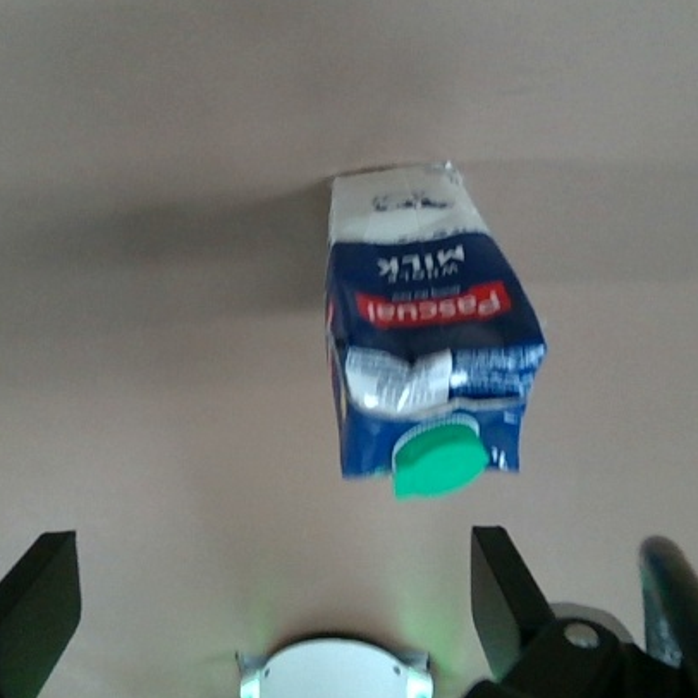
- Does the ray from the fingers go within 4 cm of the milk at (427, 355)? (Y/N)
- N
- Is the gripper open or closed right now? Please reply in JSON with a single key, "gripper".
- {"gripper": "open"}
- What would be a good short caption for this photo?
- Carton beneath a robot gripper
- What forward advance puts the fingertips level with the milk at (427, 355)? Tell me briefly.
- 6.2 cm along the approach axis.
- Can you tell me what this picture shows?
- A blue and white Pascual whole milk carton with a green cap is on a plain pale surface, with dark gripper parts along the bottom of the view.
